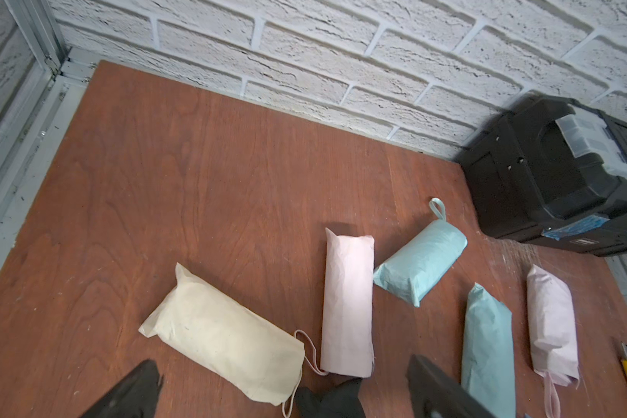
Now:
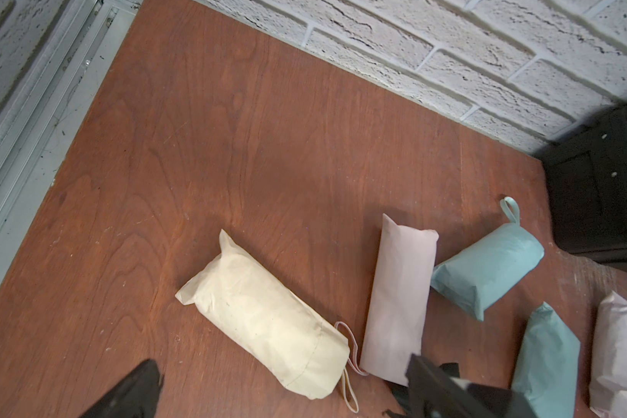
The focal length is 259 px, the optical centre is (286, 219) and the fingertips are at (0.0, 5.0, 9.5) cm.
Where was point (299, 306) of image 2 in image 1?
[255, 320]
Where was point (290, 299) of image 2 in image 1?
[246, 315]
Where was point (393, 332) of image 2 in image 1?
[344, 331]
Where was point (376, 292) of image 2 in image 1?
[327, 298]
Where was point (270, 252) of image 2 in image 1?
[227, 277]
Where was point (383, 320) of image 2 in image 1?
[335, 322]
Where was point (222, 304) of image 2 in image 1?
[182, 329]
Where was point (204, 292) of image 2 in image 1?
[164, 322]
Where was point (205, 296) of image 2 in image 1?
[165, 325]
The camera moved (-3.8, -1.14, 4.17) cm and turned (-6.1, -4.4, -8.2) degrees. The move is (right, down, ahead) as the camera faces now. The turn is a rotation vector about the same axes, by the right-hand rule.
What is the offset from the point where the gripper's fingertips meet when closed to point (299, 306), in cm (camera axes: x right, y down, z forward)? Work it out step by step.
Match in image 1: (255, 320)
Lens distortion: small
Corrected for the turn = (255, 320) rotated by (6.1, 4.4, 8.2) degrees = (264, 285)
Parallax in x = 264 - 299 = -35 px
Pixels from centre = 264 - 286 = -22 px
Depth = (focal length × move right - pixels from centre × move ahead) / parallax = (259 × (-3.8) - (-22) × 4.17) / (-35) = (-984.2 - (-91.74)) / (-35) = -892.46 / (-35) = 25.5 cm
Right of the camera ≈ 1.3 cm
Down from the camera ≈ 7.9 cm
Offset = (right, down, depth) - fingertips = (1.3, 7.9, 25.5) - (0.0, 5.0, 9.5) = (1.3, 2.9, 16.0) cm
Between the fingers? no
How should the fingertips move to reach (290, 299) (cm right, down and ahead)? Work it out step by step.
Match in image 1: (246, 315)
Lens distortion: small
Corrected for the turn = (246, 315) rotated by (6.1, 4.4, 8.2) degrees = (256, 279)
Parallax in x = 256 - 290 = -34 px
Pixels from centre = 256 - 286 = -30 px
Depth = (focal length × move right - pixels from centre × move ahead) / parallax = (259 × (-3.8) - (-30) × 4.17) / (-34) = (-984.2 - (-125.1)) / (-34) = -859.1 / (-34) = 25.3 cm
Right of the camera ≈ 0.4 cm
Down from the camera ≈ 7.3 cm
Offset = (right, down, depth) - fingertips = (0.4, 7.3, 25.3) - (0.0, 5.0, 9.5) = (0.4, 2.3, 15.8) cm
Between the fingers? no
